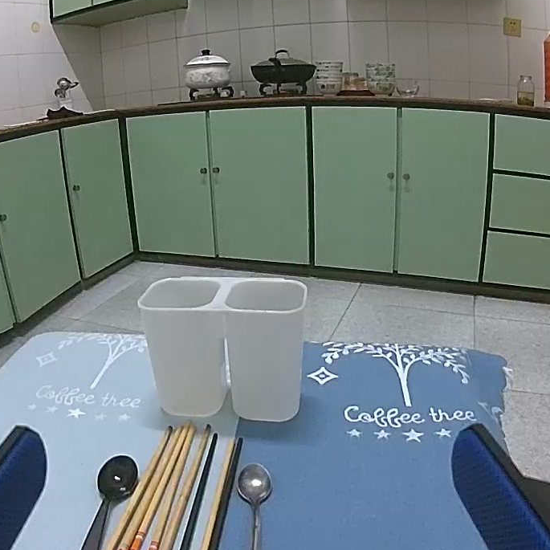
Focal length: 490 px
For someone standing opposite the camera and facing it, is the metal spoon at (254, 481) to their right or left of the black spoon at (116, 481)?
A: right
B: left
B
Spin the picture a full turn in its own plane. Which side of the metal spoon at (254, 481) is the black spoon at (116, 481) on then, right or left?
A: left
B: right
A
